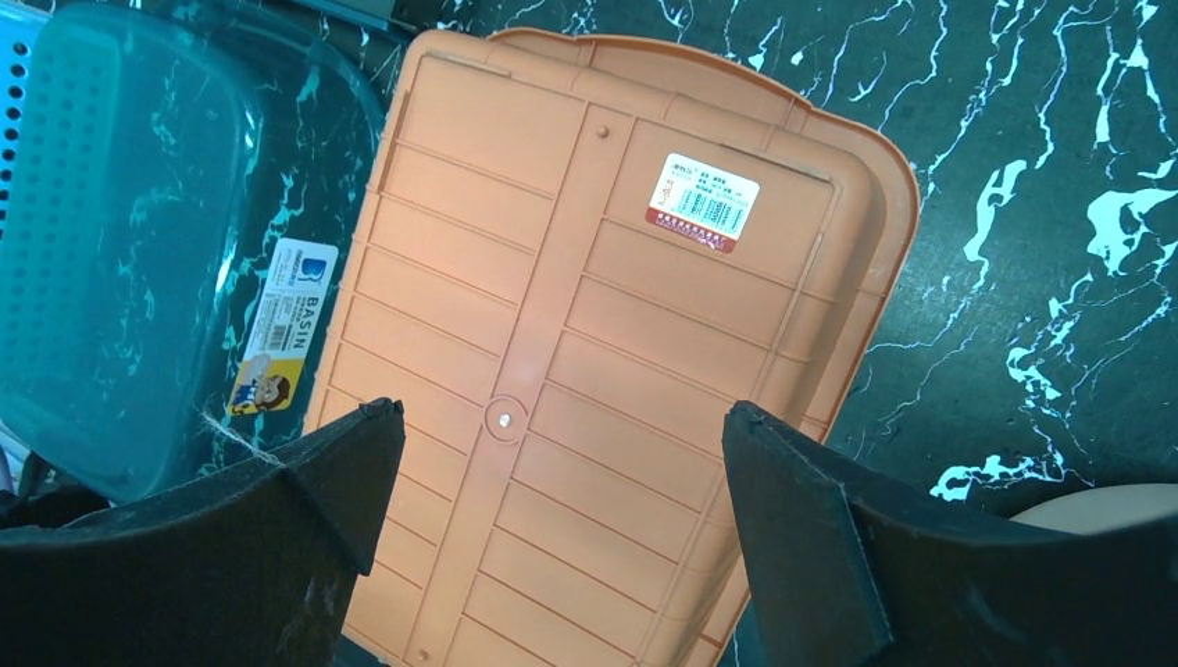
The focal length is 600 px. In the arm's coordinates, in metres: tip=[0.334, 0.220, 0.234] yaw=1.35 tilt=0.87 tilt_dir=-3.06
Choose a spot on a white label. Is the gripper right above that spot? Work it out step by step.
White label: pixel (700, 200)
Going straight down, the gripper lands at: (659, 366)
Error right in the picture ≈ 0.019 m
Error up in the picture ≈ 0.067 m
Picture right, in the arm's axes = (cos(yaw), sin(yaw)) = (cos(1.35), sin(1.35)) = (0.219, 0.976)
Picture up, in the arm's axes = (-sin(yaw), cos(yaw)) = (-0.976, 0.219)
Move = error right × picture right + error up × picture up = 0.019 × (0.219, 0.976) + 0.067 × (-0.976, 0.219) = (-0.061, 0.033) m
Goal = tip + move = (0.334, 0.220) + (-0.061, 0.033) = (0.273, 0.253) m
Distance to move = √((-0.061)² + 0.033²) = 0.069 m
Lined up (within 0.02 m)? 0.069 ≥ 0.02, so no
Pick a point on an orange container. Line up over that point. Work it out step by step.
Orange container: pixel (635, 229)
Going straight down, the gripper lands at: (659, 366)
Error right in the picture ≈ -0.009 m
Error up in the picture ≈ 0.056 m
Picture right, in the arm's axes = (cos(yaw), sin(yaw)) = (cos(1.35), sin(1.35)) = (0.219, 0.976)
Picture up, in the arm's axes = (-sin(yaw), cos(yaw)) = (-0.976, 0.219)
Move = error right × picture right + error up × picture up = -0.009 × (0.219, 0.976) + 0.056 × (-0.976, 0.219) = (-0.057, 0.003) m
Goal = tip + move = (0.334, 0.220) + (-0.057, 0.003) = (0.277, 0.223) m
Distance to move = √((-0.057)² + 0.003²) = 0.057 m
Lined up before the move (within 0.02 m)? 0.057 ≥ 0.02, so no
